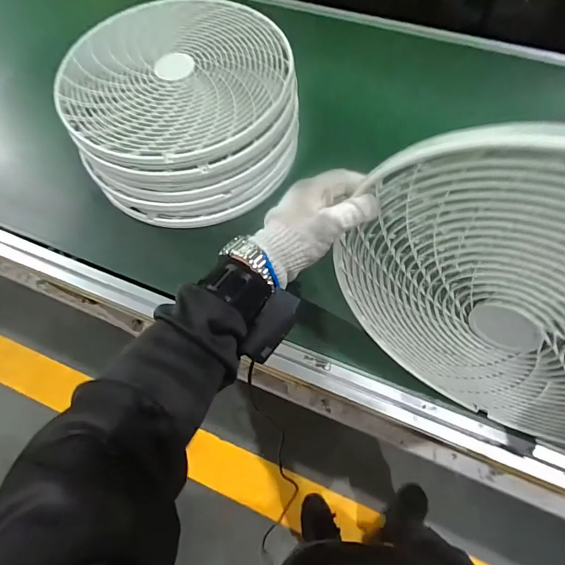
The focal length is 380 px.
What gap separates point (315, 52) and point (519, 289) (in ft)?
2.26

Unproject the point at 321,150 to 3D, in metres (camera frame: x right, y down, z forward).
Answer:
(0.094, -0.311, 0.895)

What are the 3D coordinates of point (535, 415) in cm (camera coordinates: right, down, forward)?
(30.8, 16.2, 44.8)

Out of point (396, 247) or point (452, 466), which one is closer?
point (396, 247)

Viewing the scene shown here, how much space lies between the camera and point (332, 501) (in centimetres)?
119.6

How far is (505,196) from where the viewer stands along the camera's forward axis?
282 mm

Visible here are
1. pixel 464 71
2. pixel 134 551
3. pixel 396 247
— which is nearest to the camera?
pixel 134 551

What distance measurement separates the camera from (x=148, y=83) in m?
0.66

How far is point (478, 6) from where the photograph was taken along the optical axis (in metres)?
1.82

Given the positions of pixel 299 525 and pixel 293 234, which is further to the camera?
pixel 299 525

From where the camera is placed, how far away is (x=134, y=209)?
715 mm

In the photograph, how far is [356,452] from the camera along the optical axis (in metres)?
1.22

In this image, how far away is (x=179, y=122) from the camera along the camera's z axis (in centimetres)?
62.1

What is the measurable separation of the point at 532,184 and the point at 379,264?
0.630 feet

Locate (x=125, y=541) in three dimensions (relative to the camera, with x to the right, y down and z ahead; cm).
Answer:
(-8.7, 14.5, 21.5)

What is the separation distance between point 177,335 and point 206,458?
1113 mm

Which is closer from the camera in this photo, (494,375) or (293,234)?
(293,234)

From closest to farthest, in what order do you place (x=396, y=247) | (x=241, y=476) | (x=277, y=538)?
1. (x=396, y=247)
2. (x=277, y=538)
3. (x=241, y=476)

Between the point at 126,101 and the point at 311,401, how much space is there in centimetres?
71.2

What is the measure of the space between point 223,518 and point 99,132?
117.6cm

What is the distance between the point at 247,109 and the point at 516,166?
463 millimetres

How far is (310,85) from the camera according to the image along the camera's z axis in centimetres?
83.1

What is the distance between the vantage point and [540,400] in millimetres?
422
